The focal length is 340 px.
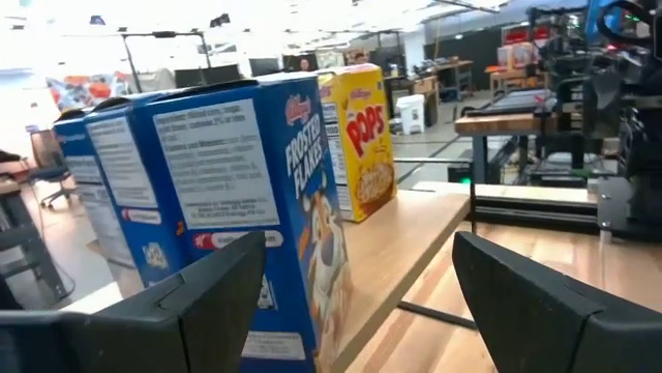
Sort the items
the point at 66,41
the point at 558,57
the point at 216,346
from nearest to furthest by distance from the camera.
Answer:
the point at 216,346, the point at 558,57, the point at 66,41

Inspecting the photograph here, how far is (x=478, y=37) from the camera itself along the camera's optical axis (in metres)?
4.716

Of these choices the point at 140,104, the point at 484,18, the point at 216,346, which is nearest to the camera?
the point at 216,346

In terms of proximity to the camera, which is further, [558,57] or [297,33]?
[297,33]

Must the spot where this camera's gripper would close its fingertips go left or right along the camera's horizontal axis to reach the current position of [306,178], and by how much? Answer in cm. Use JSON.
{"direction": "left", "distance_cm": 2.1}

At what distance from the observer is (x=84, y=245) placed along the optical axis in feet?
10.781

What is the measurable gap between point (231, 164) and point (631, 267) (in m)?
0.484

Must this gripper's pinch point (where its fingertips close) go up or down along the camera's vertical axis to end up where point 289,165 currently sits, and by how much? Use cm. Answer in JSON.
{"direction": "up", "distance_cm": 2.8}

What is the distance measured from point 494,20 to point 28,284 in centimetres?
583.3

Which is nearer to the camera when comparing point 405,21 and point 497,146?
point 497,146

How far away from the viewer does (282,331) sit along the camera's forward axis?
0.134 metres

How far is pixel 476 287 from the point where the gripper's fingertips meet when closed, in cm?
3.5

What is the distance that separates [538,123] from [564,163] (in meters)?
1.526

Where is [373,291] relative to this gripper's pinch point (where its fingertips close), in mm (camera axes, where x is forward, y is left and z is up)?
(80, -13, -39)

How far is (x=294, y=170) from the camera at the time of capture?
4.90 inches

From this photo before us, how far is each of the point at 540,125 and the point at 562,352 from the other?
1552mm

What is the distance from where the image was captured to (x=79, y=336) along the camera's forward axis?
1.52 inches

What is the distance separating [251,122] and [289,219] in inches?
1.38

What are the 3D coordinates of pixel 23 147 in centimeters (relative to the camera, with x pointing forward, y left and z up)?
(375.3, 350.8, 46.8)

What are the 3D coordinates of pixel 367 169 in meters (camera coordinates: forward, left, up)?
(0.285, -0.029, 0.017)

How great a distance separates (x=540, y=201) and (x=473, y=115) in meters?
1.184

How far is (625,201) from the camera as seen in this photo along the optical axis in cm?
49.2

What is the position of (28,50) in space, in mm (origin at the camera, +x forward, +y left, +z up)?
(3606, 3309, 1505)

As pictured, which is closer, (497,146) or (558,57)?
(558,57)

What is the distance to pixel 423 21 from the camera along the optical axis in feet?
16.162

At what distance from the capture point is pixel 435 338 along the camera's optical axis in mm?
341

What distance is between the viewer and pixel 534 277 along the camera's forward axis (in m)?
0.073
